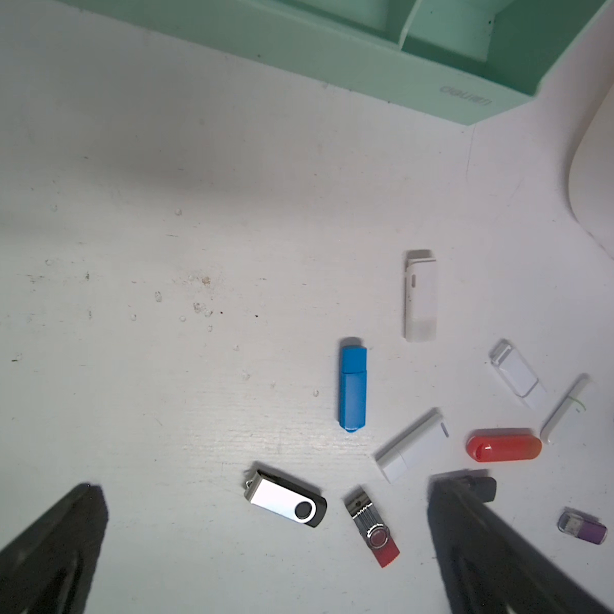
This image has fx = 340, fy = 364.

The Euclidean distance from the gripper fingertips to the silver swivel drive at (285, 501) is 143 mm.
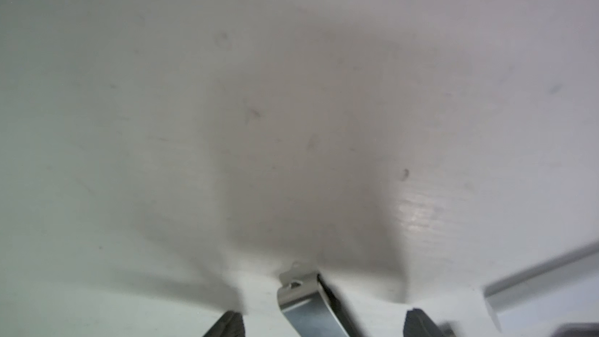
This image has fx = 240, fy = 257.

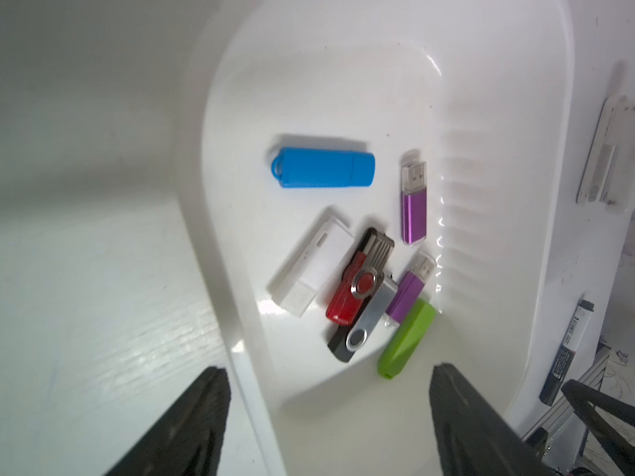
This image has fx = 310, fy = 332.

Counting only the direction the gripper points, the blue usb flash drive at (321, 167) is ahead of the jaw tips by 77 mm.
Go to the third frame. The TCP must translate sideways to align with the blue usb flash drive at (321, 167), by 6 mm to the left.
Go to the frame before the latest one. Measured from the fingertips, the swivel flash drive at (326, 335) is 5 mm away.
